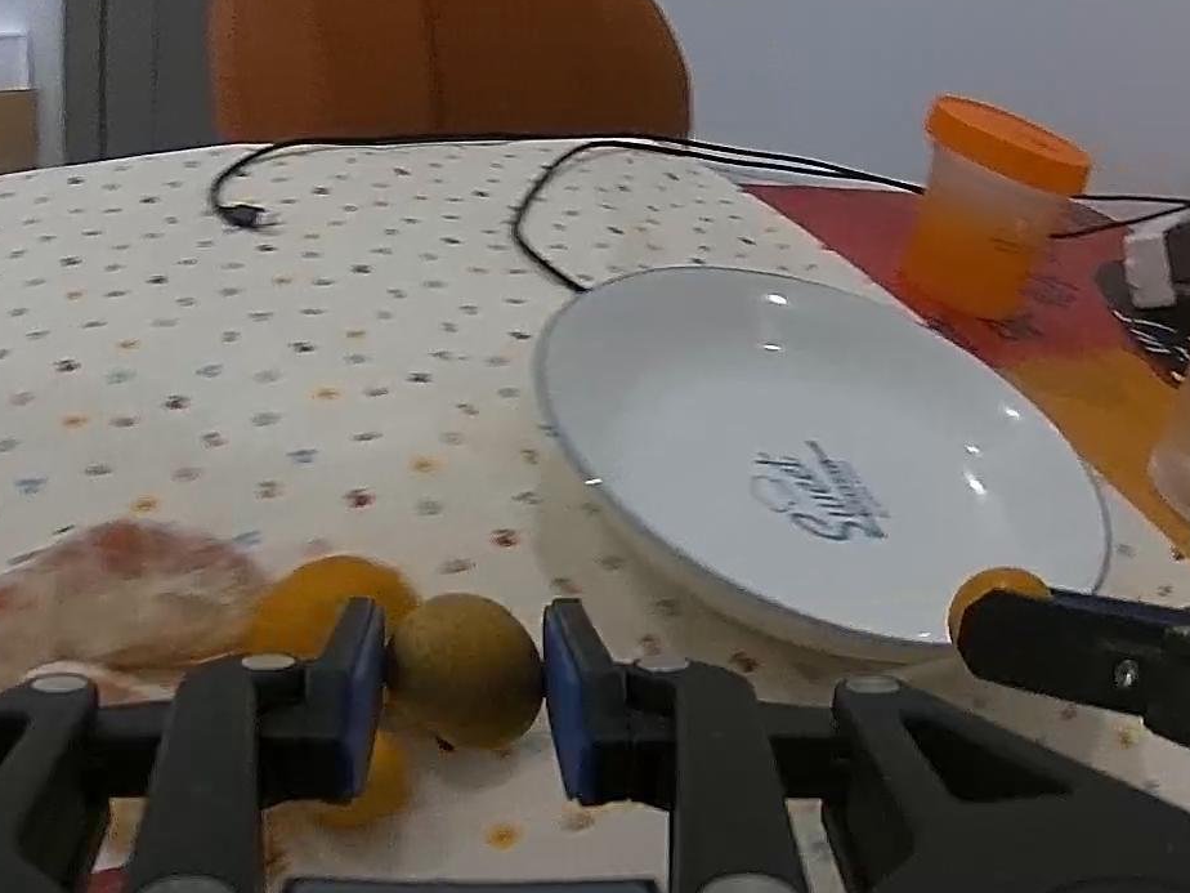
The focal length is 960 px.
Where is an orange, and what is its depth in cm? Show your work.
Position in the image: (296, 617)
Endpoints: (246, 631), (403, 577)
Size in pixels = √((403 − 246)² + (631 − 577)²) = 166 px
True size ≈ 3.9 cm
Depth = focal length × true size / size in pixels = 960 × 3.9 / 166 = 22.6 cm
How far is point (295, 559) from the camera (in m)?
0.270
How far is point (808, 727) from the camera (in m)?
0.094
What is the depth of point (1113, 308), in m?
0.561
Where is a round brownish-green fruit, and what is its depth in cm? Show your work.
Position in the image: (461, 659)
Endpoints: (417, 722), (517, 621)
Size in pixels = √((517 − 417)² + (722 − 621)²) = 142 px
True size ≈ 2.0 cm
Depth = focal length × true size / size in pixels = 960 × 2.0 / 142 = 13.5 cm
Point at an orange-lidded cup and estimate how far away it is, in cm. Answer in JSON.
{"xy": [997, 193], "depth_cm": 45.8}
